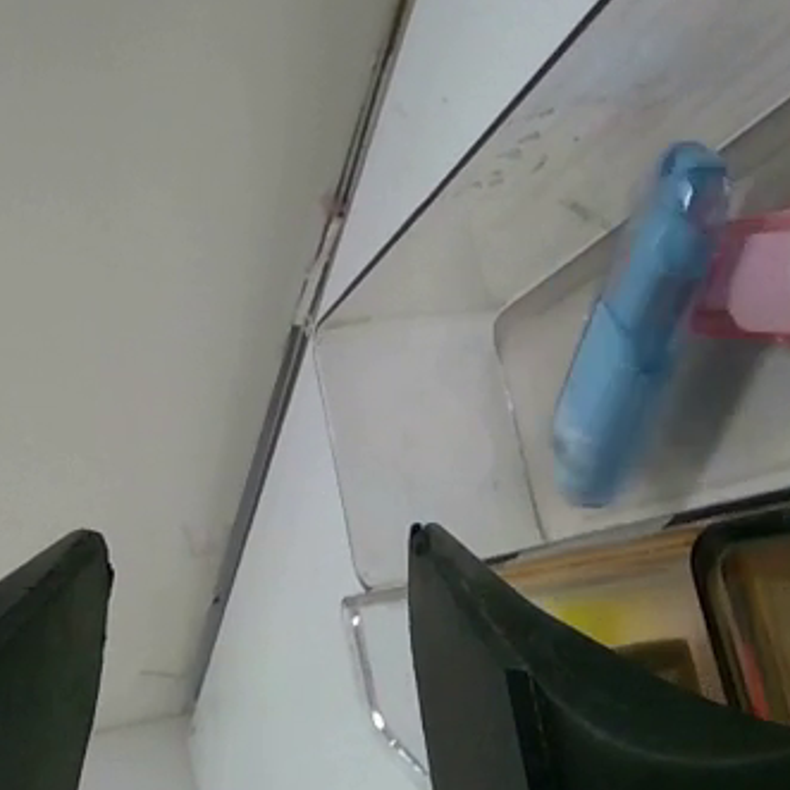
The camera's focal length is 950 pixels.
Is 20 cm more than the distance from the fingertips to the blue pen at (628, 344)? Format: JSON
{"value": true}

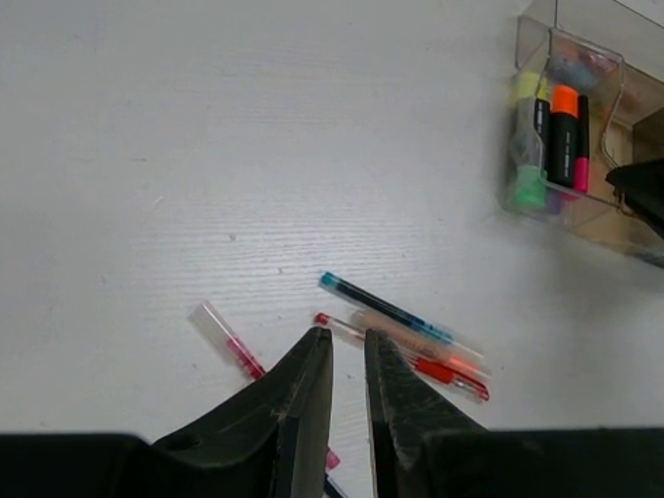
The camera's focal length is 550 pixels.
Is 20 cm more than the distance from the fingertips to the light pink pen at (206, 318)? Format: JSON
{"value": false}

